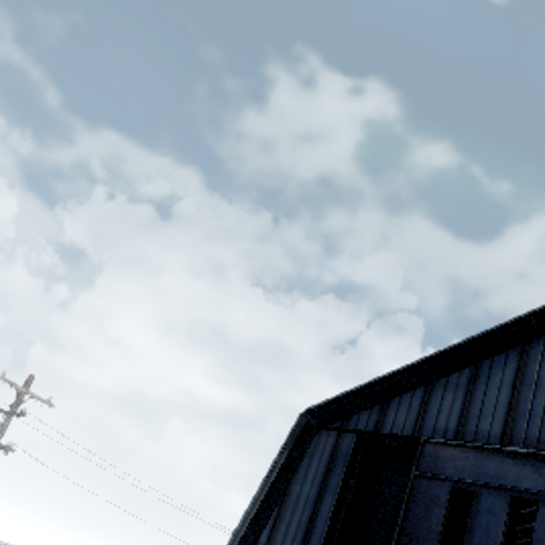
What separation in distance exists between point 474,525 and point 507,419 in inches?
114

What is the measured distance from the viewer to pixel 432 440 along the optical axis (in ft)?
56.9

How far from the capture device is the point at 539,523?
47.5 feet

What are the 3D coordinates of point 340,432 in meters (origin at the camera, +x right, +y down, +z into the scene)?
(2.09, 5.03, 19.72)

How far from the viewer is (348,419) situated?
65.0 ft

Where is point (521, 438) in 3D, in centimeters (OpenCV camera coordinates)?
(623, 424, 1612)

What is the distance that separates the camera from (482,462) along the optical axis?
16173 mm

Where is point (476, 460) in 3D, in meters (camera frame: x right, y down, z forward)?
(5.19, 4.88, 16.30)

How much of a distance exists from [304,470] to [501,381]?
6496mm

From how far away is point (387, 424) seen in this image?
1885cm

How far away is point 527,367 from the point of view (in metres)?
17.2

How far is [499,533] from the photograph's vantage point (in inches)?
585

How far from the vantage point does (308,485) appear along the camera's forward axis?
19276 mm

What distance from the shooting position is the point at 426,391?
18.7 metres
